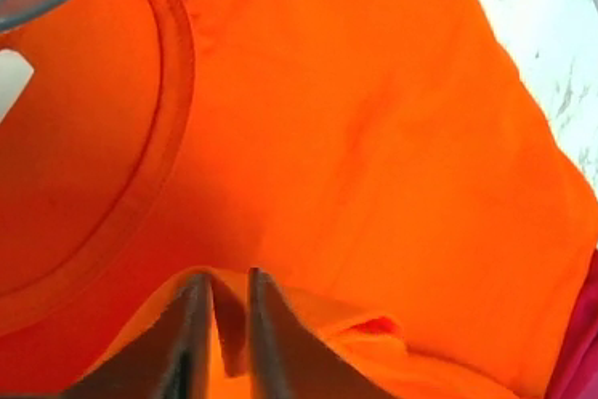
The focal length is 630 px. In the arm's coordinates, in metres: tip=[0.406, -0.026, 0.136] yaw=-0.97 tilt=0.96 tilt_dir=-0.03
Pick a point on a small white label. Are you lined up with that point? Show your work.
Small white label: pixel (2, 87)
Going straight down, the gripper lands at: (28, 223)
Error right in the picture ≈ -0.007 m
Error up in the picture ≈ 0.051 m
Picture right, in the arm's axes = (cos(yaw), sin(yaw)) = (cos(-0.97), sin(-0.97)) = (0.565, -0.825)
Picture up, in the arm's axes = (-sin(yaw), cos(yaw)) = (0.825, 0.565)
Move = error right · picture right + error up · picture up = -0.007 · (0.565, -0.825) + 0.051 · (0.825, 0.565) = (0.038, 0.035) m
Target = tip + move = (0.406, -0.026) + (0.038, 0.035) = (0.444, 0.009) m
Length of the move = √(0.038² + 0.035²) = 0.052 m
Lined up (within 0.02 m)? 0.052 ≥ 0.02, so no
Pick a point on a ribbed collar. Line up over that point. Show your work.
Ribbed collar: pixel (153, 148)
Going straight down, the gripper lands at: (28, 223)
Error right in the picture ≈ 0.055 m
Error up in the picture ≈ 0.027 m
Picture right, in the arm's axes = (cos(yaw), sin(yaw)) = (cos(-0.97), sin(-0.97)) = (0.565, -0.825)
Picture up, in the arm's axes = (-sin(yaw), cos(yaw)) = (0.825, 0.565)
Move = error right · picture right + error up · picture up = 0.055 · (0.565, -0.825) + 0.027 · (0.825, 0.565) = (0.053, -0.030) m
Target = tip + move = (0.406, -0.026) + (0.053, -0.030) = (0.459, -0.056) m
Length of the move = √(0.053² + (-0.030)²) = 0.061 m
Lined up already (within 0.02 m)? 0.061 ≥ 0.02, so no
